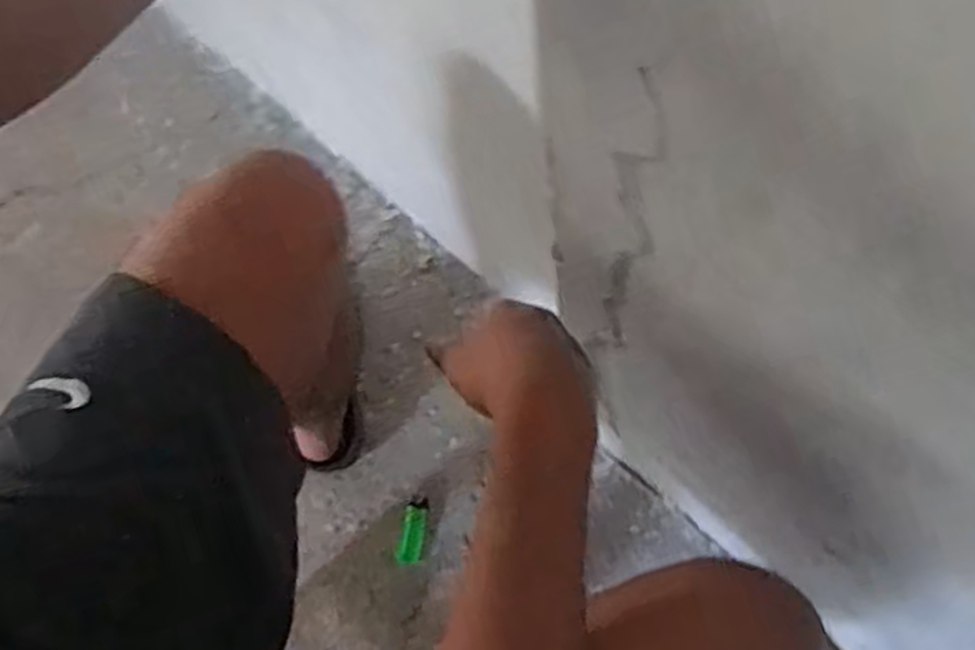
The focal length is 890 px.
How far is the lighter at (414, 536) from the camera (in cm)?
105.7
